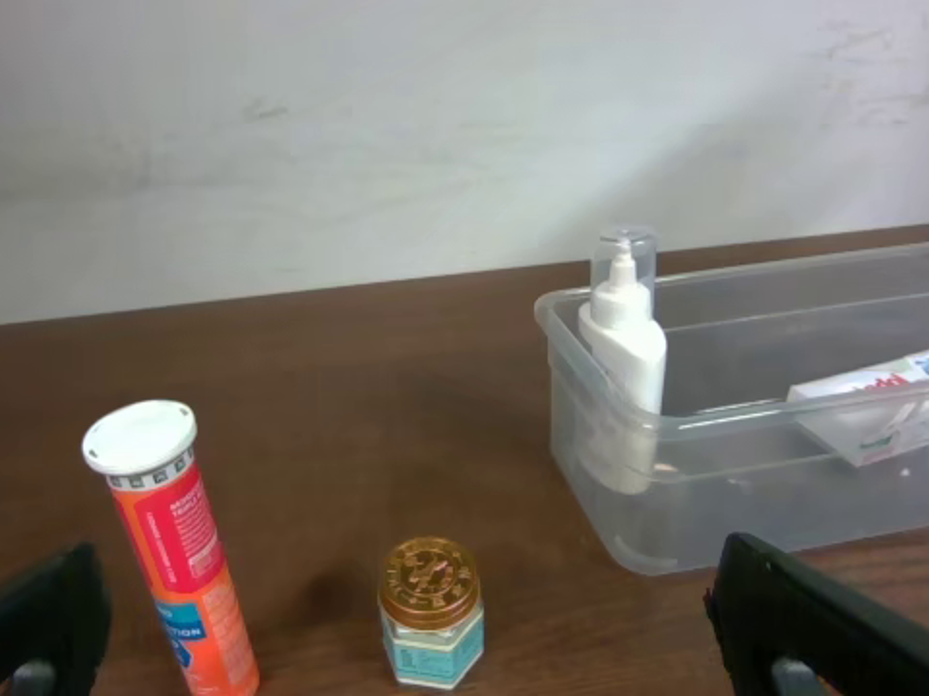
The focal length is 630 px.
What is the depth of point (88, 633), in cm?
9.0
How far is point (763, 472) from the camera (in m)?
0.26
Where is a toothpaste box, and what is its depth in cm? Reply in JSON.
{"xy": [871, 432], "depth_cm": 25.7}
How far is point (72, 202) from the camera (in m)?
0.56
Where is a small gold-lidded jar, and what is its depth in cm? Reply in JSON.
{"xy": [428, 580], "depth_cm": 24.3}
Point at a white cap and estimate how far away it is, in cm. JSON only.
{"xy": [140, 435], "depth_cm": 19.7}
